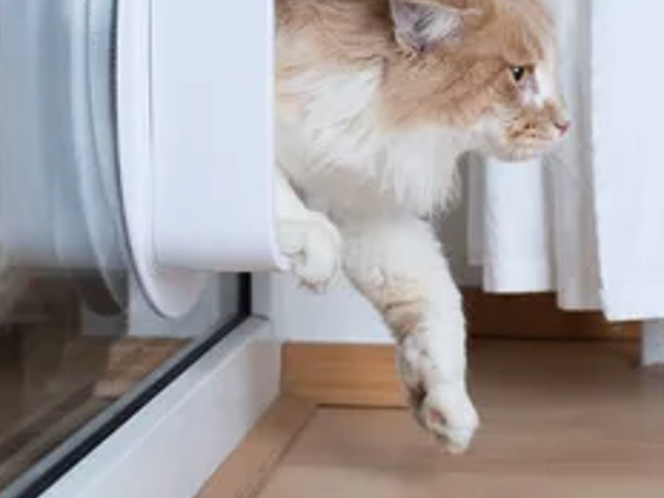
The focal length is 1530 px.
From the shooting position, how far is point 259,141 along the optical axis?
106 centimetres

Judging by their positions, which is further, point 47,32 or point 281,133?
point 281,133

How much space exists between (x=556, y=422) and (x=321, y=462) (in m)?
0.30

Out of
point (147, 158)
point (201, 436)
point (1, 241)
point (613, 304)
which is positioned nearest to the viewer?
point (1, 241)

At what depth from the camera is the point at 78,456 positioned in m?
1.01

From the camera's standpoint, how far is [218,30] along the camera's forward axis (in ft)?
3.46

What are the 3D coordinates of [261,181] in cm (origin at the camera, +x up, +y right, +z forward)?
(5, -5, 106)

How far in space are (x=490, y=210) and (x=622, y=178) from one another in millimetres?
153

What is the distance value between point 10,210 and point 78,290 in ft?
0.49

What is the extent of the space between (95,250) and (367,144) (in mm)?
229

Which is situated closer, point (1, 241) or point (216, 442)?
point (1, 241)

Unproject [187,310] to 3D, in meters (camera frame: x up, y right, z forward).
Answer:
(-0.05, -0.12, 1.26)

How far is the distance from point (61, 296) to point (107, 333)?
112 millimetres

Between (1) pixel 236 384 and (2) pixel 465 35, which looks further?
(1) pixel 236 384

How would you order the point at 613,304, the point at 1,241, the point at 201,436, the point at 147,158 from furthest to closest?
the point at 613,304 → the point at 201,436 → the point at 147,158 → the point at 1,241

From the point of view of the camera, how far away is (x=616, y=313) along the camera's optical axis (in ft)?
5.24

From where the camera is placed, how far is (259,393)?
1559 millimetres

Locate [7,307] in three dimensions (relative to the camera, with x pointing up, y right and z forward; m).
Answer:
(-0.03, -0.19, 0.89)

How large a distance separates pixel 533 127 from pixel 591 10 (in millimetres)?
411

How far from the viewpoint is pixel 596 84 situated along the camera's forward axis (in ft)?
5.18

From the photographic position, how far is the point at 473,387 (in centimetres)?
181

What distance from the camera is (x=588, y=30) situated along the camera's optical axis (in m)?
1.60

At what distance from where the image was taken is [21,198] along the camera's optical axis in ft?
3.04
